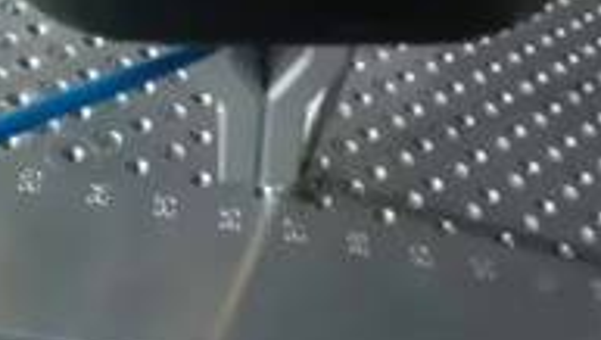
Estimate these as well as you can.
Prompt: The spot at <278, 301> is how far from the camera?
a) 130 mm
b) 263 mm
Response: b

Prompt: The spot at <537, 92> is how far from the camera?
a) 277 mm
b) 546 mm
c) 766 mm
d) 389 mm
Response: d

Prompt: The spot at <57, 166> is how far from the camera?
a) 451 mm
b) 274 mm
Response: b

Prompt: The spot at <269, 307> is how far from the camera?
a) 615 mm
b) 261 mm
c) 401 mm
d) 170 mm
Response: b

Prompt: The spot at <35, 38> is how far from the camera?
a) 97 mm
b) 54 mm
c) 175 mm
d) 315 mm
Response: d

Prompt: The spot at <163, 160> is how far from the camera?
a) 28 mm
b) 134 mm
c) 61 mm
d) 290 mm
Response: d

